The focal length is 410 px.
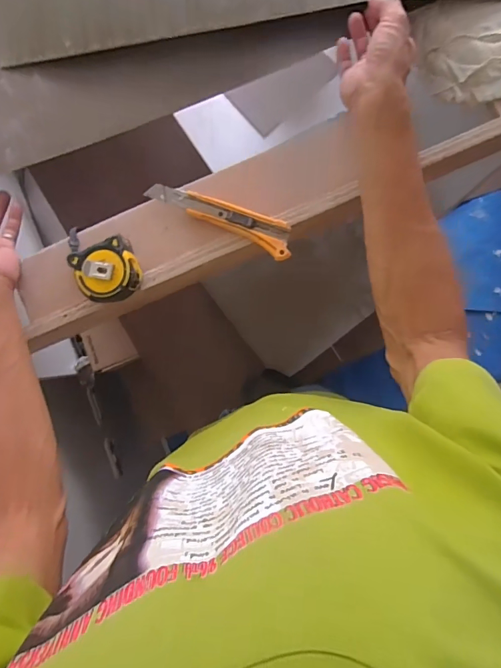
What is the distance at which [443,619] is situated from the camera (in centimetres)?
16.4

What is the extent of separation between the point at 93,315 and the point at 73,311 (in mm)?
24

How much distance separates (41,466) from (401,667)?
37.1 cm

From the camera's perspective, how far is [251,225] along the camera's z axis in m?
0.461

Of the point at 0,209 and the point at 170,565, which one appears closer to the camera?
the point at 170,565

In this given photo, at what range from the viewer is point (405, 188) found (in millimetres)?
378

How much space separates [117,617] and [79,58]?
591mm

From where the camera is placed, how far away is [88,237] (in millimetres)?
489

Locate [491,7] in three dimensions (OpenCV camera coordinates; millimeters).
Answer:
(271, -367, 442)

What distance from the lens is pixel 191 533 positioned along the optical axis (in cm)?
27.3

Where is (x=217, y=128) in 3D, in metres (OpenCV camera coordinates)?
(-0.080, -0.505, 0.993)

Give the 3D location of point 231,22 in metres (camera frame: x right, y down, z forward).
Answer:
(-0.022, -0.367, 0.470)

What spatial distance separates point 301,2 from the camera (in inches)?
17.74

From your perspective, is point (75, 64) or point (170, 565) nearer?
point (170, 565)

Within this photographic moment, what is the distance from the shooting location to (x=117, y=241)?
1.499 ft

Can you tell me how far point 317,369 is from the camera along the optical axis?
78.4cm

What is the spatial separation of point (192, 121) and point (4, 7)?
1.606ft

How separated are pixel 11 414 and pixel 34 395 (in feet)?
0.108

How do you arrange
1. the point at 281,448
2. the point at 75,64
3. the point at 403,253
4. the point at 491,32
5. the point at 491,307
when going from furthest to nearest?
the point at 491,307, the point at 75,64, the point at 491,32, the point at 403,253, the point at 281,448

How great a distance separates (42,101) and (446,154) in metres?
0.509

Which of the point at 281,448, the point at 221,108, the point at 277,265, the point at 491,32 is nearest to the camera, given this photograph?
the point at 281,448

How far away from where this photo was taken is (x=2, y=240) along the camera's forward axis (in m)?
0.513

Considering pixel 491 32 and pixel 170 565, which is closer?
pixel 170 565
